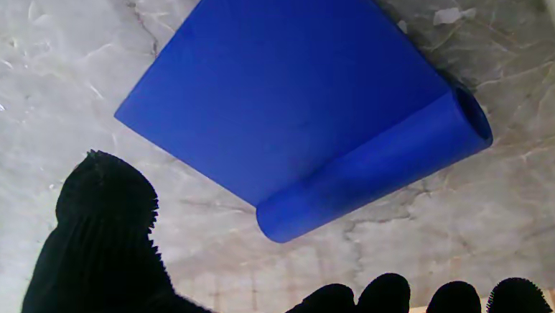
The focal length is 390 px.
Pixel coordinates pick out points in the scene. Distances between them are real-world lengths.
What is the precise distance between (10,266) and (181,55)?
0.288m

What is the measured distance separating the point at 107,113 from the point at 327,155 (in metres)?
0.095

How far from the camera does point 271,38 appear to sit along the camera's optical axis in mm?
131

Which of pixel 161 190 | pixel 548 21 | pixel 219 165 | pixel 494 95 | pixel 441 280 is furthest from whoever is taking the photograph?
pixel 441 280

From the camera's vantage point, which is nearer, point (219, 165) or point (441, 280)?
point (219, 165)

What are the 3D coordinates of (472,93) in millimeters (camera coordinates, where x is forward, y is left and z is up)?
(142, -74, 24)

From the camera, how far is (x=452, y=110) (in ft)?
0.411

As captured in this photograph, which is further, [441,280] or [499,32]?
[441,280]

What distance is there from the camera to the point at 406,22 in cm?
12.3

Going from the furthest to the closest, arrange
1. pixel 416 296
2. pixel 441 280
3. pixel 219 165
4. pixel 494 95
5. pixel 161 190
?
pixel 416 296 > pixel 441 280 > pixel 161 190 > pixel 219 165 > pixel 494 95

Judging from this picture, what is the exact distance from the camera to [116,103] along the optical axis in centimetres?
17.0

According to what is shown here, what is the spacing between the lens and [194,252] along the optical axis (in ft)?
0.922

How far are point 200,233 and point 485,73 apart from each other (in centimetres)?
19.1

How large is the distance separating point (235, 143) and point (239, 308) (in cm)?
25.4

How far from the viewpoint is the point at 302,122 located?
0.503ft

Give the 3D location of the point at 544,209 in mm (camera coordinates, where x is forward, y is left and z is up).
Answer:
(195, -144, -28)

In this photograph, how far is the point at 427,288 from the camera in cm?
29.6

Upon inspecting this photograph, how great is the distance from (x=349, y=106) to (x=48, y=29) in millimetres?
107

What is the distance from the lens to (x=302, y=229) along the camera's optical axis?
187mm

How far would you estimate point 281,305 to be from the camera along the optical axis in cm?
35.8

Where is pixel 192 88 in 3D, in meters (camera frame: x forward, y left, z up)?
(0.154, 0.032, 0.026)

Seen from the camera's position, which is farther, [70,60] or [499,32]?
[70,60]

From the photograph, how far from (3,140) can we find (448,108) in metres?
0.199
